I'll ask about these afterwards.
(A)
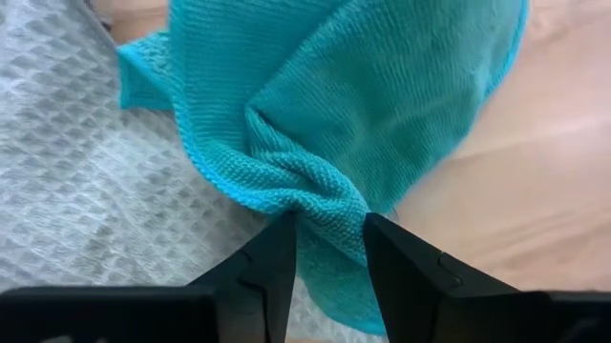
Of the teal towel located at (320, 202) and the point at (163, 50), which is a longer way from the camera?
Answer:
point at (163, 50)
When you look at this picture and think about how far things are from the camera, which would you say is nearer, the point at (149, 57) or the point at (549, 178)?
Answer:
point at (149, 57)
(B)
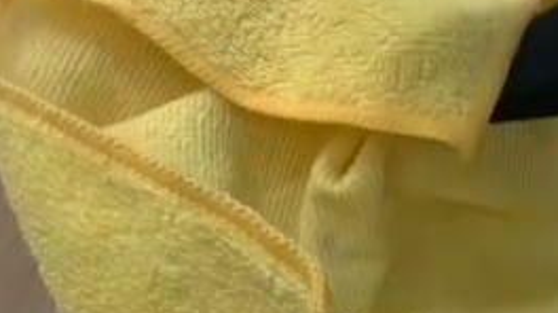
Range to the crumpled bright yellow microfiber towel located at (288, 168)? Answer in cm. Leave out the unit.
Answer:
15.7
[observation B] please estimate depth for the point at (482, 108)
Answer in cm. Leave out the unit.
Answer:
14.8
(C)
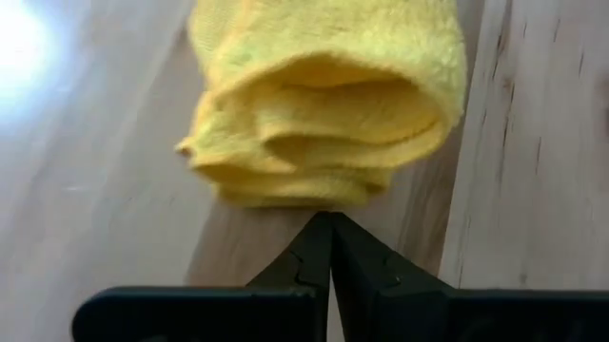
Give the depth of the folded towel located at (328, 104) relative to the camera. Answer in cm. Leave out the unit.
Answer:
8.7
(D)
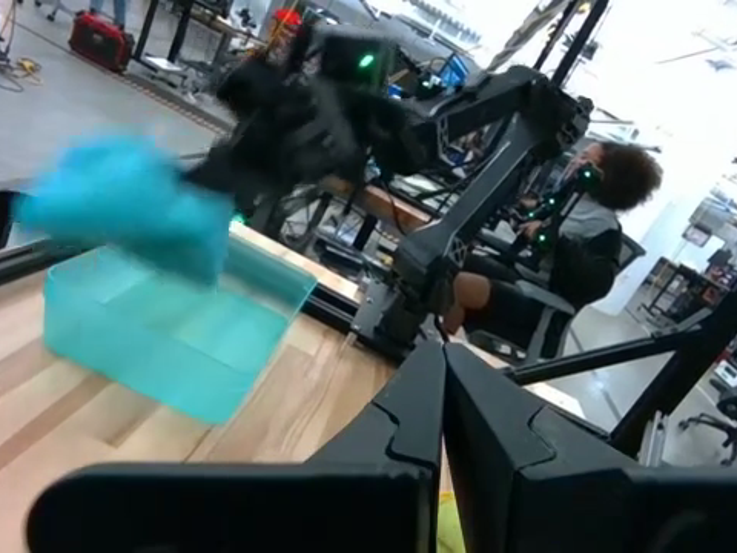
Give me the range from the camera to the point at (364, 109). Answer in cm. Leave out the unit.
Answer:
43.9
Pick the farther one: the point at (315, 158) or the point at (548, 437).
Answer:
point at (315, 158)
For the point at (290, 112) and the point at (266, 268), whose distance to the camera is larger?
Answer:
point at (266, 268)
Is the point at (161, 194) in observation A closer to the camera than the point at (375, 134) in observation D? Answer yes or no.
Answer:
yes
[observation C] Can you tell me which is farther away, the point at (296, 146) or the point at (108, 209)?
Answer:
point at (108, 209)
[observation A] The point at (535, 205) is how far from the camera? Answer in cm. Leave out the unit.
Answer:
18.8
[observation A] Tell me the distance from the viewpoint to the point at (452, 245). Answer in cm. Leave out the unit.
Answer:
18.3
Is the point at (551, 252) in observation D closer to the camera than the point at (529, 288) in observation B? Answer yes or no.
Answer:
no
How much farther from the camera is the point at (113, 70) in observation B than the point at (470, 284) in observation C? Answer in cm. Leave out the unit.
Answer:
5.1
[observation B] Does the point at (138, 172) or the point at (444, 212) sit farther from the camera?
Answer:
point at (444, 212)
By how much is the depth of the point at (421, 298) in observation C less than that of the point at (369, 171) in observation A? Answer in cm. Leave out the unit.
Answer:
10.1
